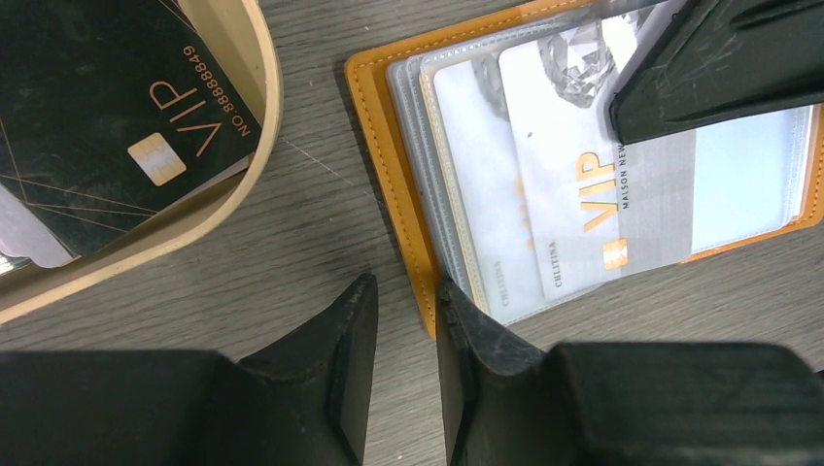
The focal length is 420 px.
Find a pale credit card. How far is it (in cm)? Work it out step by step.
Pixel: (607, 189)
Endpoints: (580, 26), (631, 273)
Span in pixels = sqrt((631 - 580)**2 + (273 - 26)**2) = 252 px
Actual span ~ 8.4 cm
Distance from the camera = focal length * actual span / span in pixels = 420 * 8.4 / 252 = 14.0 cm
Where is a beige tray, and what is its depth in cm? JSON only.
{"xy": [227, 19], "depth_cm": 11.4}
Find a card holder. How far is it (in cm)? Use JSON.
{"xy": [367, 65], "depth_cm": 12.5}
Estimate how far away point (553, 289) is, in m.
0.146
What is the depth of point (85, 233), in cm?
9.7
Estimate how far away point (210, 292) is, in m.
0.139
